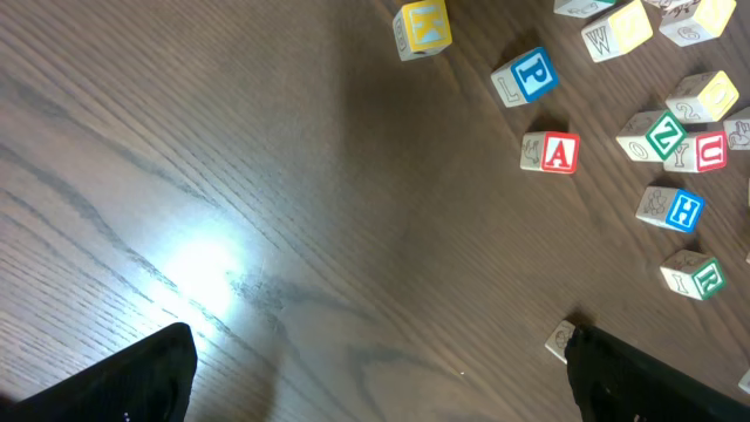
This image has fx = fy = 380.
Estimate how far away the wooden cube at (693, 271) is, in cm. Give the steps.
Real size ~ 3.9 cm
Edge pixels: (687, 295), (699, 253)
Size in pixels = sqrt((699 - 687)**2 + (295 - 253)**2) = 44 px
Depth = focal length * real size / size in pixels = 380 * 3.9 / 44 = 33.7 cm
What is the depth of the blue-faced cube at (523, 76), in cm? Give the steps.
Real size ~ 3.2 cm
Edge pixels: (515, 59), (535, 99)
Size in pixels = sqrt((535 - 515)**2 + (99 - 59)**2) = 45 px
Depth = focal length * real size / size in pixels = 380 * 3.2 / 45 = 27.0 cm
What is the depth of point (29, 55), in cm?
24.0
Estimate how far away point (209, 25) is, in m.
0.26
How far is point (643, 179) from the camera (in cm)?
33.7
